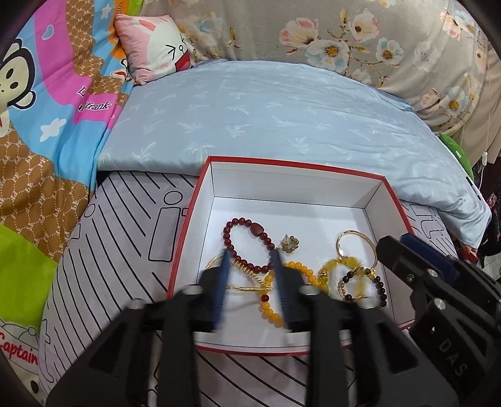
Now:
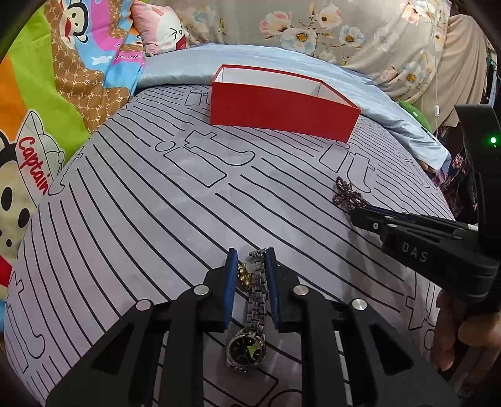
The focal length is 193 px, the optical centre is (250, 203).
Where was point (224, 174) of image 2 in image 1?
out of view
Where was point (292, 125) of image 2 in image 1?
hidden
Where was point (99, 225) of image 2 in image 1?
out of view
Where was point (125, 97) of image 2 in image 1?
[82, 199]
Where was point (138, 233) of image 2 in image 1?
out of view
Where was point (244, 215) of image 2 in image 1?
out of view
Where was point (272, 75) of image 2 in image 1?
[303, 175]
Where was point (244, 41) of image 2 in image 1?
[261, 56]
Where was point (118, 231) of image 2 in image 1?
out of view
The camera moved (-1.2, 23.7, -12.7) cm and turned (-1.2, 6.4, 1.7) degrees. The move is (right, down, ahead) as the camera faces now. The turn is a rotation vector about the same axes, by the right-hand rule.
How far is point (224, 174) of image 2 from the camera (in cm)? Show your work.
Same point in image 1: out of view, so can't triangulate
Depth by eye ≈ 19.3 cm
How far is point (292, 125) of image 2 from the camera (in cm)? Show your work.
Same point in image 1: hidden, so can't triangulate
Depth by eye ≈ 26.4 cm
